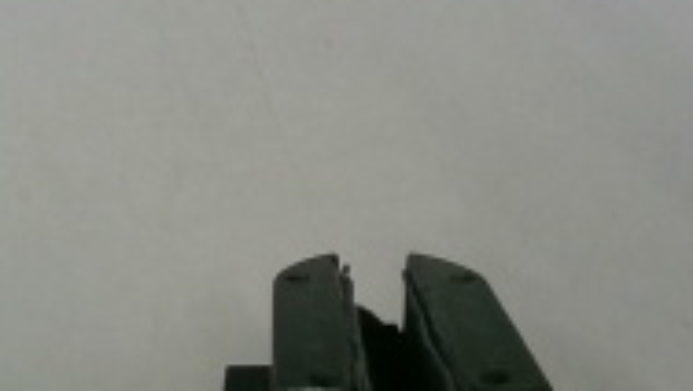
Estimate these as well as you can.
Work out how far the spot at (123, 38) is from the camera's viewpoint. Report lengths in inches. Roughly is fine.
roughly 7 inches
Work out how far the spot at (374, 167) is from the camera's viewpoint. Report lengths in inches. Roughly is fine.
roughly 6 inches
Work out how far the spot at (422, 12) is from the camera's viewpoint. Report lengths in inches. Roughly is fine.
roughly 7 inches
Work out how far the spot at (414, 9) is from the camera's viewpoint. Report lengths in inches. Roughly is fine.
roughly 7 inches
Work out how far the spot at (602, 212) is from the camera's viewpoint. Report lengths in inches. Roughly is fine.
roughly 6 inches
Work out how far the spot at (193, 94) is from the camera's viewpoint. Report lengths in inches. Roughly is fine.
roughly 6 inches
